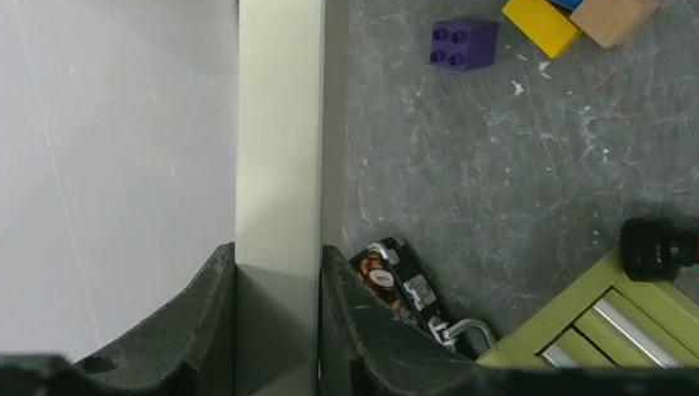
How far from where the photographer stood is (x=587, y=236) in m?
0.42

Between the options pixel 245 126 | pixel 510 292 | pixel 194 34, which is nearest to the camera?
pixel 245 126

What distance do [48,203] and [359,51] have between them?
0.36 metres

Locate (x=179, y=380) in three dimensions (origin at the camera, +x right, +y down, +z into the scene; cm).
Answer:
(-2.0, 2.1, 6.1)

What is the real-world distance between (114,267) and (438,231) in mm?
372

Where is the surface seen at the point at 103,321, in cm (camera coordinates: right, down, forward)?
(-29.0, 14.6, 61.7)

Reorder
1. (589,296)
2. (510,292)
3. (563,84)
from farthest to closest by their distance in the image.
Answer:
(510,292), (563,84), (589,296)

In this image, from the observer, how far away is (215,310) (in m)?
0.10

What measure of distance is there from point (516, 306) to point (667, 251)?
0.494 ft

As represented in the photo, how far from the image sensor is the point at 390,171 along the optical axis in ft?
1.76

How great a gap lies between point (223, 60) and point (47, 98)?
0.22m

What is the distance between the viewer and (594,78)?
1.256 feet

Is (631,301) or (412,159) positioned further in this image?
(412,159)

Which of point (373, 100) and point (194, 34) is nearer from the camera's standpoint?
point (373, 100)

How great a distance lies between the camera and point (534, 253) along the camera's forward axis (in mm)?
454

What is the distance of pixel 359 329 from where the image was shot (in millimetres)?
89

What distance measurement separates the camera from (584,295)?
35.4 cm

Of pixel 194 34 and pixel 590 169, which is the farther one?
pixel 194 34

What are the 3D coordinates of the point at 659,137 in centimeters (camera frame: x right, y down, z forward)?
(19.3, -3.8, 36.7)

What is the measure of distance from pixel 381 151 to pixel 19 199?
37.2cm

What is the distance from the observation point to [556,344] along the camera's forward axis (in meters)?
0.32

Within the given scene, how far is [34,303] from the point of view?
55.8 cm

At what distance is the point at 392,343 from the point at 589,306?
1.008ft
